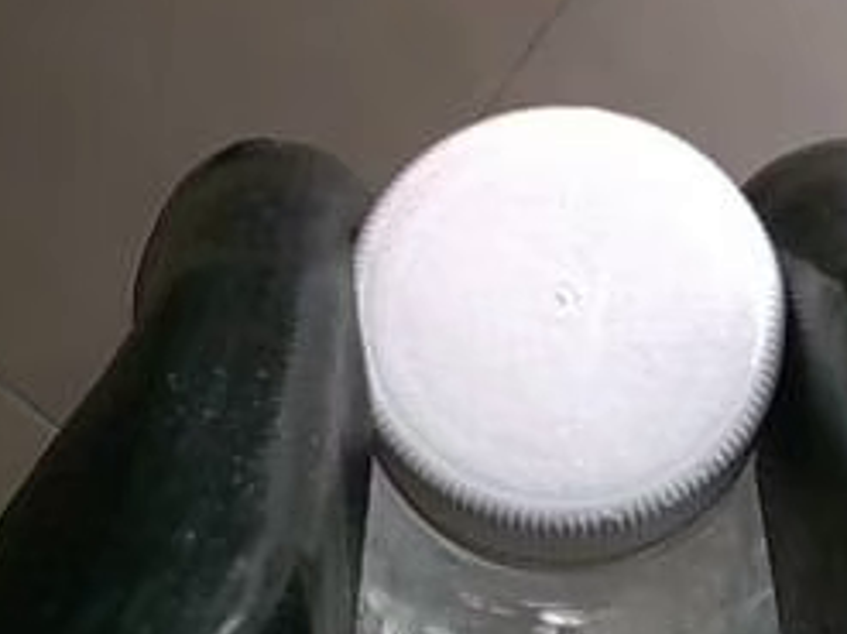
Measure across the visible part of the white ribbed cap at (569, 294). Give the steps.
Actual size ≈ 2.8 cm
Endpoints: (547, 112), (602, 557)
Apparent size = sqrt((602 - 547)^2 + (557 - 112)^2) = 448 px
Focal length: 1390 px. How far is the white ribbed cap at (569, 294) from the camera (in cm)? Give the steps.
Depth = focal length * actual size / apparent size = 1390 * 2.8 / 448 = 8.7 cm
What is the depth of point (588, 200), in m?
0.09
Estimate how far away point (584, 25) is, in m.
0.69
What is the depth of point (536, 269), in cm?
8.5
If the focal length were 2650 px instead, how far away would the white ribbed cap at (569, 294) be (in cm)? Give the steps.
Depth = focal length * actual size / apparent size = 2650 * 2.8 / 448 = 16.6 cm
